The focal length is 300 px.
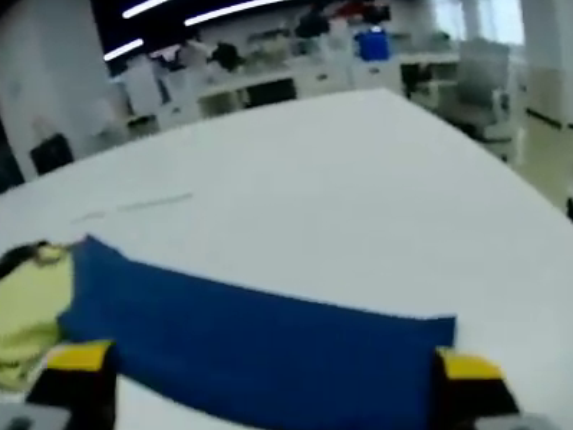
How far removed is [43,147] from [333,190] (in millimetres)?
2906

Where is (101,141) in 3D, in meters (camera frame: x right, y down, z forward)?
(-1.883, -0.748, 2.600)

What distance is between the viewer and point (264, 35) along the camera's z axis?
5.522 metres

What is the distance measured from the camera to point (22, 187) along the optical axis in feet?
3.253

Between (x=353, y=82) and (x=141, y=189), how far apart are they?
2001 mm

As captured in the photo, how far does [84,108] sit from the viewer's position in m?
2.435

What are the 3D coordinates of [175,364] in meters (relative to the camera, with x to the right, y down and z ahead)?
(-0.074, 0.103, 0.179)

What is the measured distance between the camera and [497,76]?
5.261 ft

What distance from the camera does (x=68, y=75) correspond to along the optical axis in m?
2.175

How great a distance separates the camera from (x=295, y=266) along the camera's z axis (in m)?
0.254

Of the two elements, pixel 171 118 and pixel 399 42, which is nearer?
pixel 171 118

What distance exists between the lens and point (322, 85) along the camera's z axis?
2127 mm

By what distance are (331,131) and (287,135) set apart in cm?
9.0

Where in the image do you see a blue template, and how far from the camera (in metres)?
(254, 351), 0.184 metres

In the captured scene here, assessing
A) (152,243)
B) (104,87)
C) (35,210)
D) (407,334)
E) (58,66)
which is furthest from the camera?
(104,87)

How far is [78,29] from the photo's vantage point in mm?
2222

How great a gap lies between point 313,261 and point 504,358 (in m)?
0.172

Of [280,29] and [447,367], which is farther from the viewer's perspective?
[280,29]
